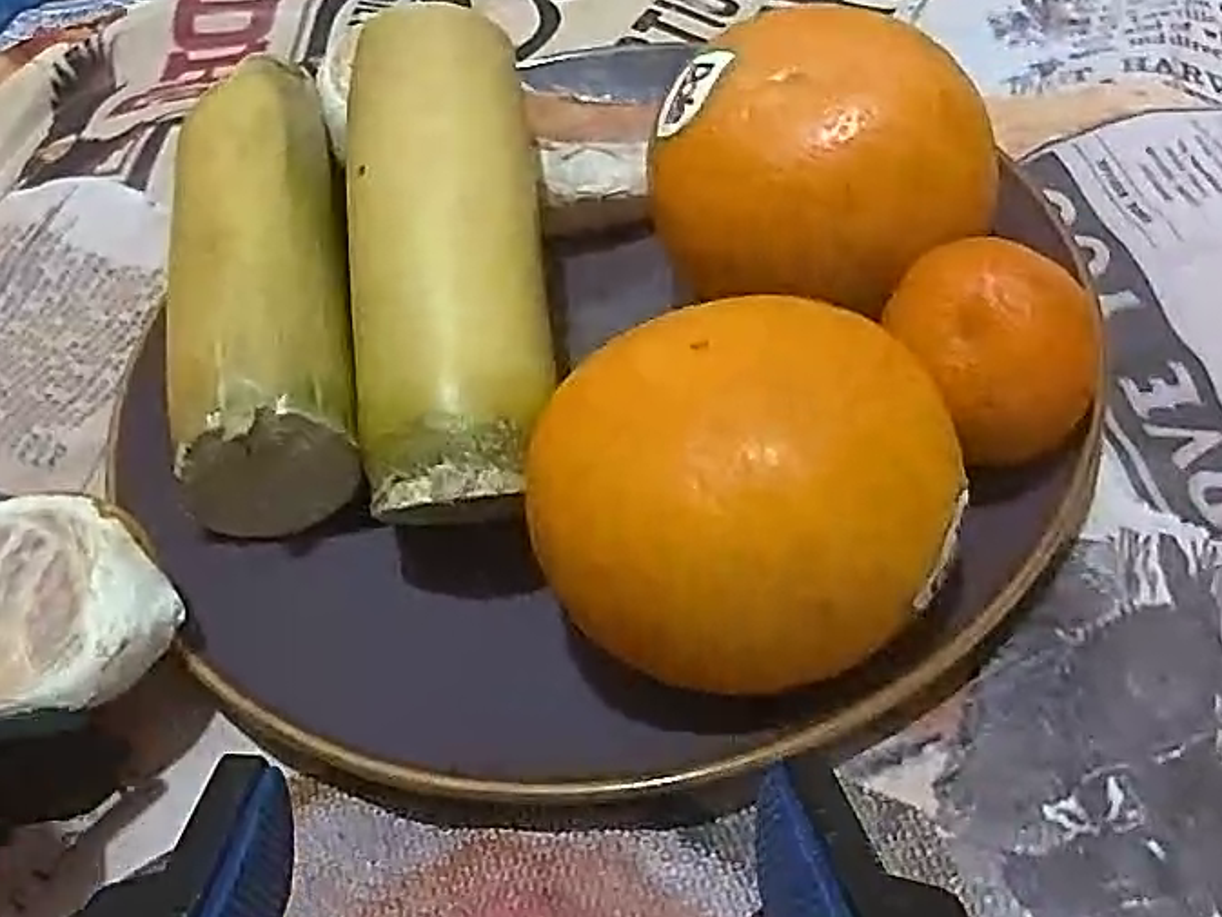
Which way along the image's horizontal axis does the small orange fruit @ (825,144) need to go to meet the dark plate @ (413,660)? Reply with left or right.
Left
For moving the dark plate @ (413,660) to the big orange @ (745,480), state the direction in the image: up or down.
Up
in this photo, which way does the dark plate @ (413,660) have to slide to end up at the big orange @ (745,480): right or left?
Right
